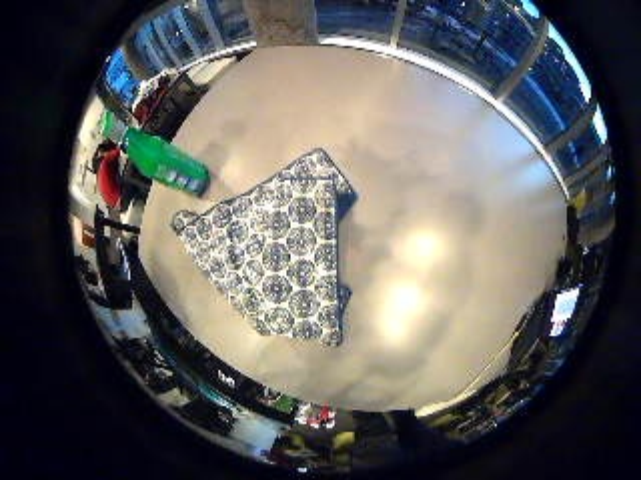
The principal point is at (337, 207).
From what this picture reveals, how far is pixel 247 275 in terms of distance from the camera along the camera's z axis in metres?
0.188

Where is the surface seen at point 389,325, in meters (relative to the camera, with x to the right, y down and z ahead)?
(0.076, 0.201, 0.192)

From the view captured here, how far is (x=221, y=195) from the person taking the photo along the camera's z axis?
0.804ft

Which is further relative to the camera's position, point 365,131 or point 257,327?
point 365,131

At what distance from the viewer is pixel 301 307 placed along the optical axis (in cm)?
16.6

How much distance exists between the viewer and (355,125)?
0.923ft

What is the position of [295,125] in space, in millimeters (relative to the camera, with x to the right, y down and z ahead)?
(-96, -155, 283)

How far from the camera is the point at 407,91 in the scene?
31.1 centimetres

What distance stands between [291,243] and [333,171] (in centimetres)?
13.2

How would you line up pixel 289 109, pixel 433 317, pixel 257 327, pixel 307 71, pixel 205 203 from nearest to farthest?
pixel 257 327
pixel 433 317
pixel 205 203
pixel 289 109
pixel 307 71

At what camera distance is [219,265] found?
187mm

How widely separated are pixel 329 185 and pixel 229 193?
0.652 ft

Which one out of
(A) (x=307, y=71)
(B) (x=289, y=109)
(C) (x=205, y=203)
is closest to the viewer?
(C) (x=205, y=203)

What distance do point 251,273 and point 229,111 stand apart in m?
0.403

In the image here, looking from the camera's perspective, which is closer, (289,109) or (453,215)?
(453,215)

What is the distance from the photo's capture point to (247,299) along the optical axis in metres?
0.173

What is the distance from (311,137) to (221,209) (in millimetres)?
210

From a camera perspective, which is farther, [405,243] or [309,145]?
[309,145]

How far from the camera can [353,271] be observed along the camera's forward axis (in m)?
0.216

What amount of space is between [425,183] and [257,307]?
33.0cm

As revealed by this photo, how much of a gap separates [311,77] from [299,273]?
446mm

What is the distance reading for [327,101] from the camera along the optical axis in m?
0.299

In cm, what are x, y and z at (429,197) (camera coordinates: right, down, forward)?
(15.5, -0.6, 24.5)
